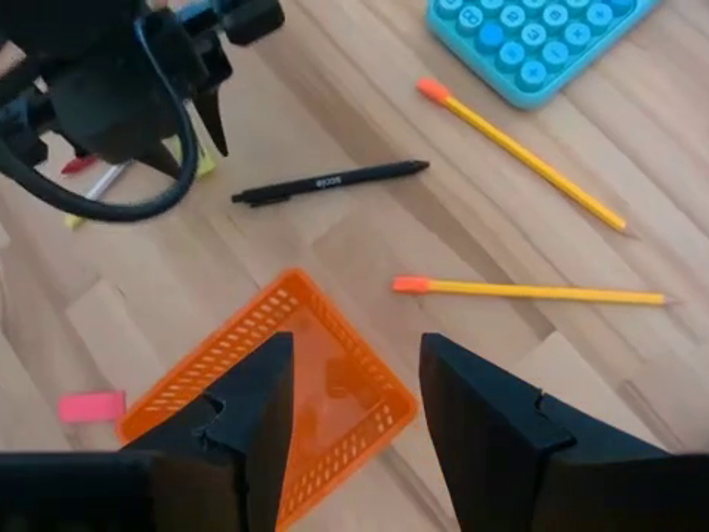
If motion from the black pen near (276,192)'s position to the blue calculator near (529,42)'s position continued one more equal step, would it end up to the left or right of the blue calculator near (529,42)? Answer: Right.
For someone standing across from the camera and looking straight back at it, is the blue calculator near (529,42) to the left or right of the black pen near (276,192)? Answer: Left.
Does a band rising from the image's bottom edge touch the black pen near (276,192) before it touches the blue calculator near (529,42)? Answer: Yes.
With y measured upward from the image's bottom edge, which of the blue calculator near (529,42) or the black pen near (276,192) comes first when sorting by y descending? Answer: The blue calculator.
